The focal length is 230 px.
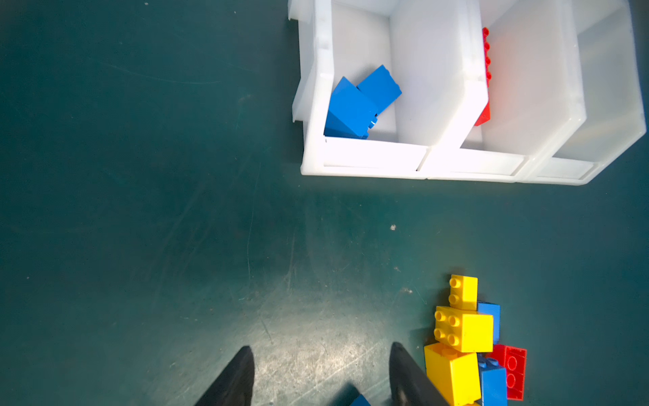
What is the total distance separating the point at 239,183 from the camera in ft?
0.610

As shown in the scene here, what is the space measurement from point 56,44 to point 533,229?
0.487 metres

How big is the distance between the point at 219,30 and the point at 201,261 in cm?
17.8

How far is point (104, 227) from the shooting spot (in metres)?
0.157

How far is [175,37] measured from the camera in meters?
0.180

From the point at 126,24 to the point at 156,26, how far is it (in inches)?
0.75

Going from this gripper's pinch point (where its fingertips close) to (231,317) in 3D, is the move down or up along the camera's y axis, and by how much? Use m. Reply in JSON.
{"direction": "down", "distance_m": 0.022}

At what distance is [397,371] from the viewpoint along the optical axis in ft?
0.257

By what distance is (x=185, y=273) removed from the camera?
170 mm

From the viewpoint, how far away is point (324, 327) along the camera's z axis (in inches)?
7.79

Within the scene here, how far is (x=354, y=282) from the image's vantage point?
0.688ft

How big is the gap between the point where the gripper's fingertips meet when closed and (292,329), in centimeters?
10.5

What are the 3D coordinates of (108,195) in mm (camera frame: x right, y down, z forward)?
(-149, -14, 159)

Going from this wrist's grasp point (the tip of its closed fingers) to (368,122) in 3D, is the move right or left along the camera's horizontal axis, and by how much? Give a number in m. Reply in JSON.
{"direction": "right", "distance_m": 0.039}

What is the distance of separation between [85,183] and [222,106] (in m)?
0.107

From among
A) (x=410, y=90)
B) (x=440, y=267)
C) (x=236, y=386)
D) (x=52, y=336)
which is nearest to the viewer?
(x=236, y=386)

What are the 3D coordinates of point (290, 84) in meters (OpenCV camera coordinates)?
(-0.028, -0.111, 0.205)

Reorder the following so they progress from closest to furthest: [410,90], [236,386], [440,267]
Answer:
[236,386]
[410,90]
[440,267]

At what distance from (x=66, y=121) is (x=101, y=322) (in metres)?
0.130

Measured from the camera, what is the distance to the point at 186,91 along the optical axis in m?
0.179

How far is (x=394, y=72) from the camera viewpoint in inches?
9.26

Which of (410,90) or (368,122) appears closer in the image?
(368,122)

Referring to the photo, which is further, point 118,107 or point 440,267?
point 440,267

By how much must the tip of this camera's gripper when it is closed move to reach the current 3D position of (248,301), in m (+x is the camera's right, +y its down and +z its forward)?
(-0.057, 0.013, 0.087)

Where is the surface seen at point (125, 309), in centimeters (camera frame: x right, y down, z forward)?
(-13.5, 6.0, 15.7)

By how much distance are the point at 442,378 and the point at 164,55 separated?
0.346 meters

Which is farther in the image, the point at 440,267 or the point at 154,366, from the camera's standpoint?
the point at 440,267
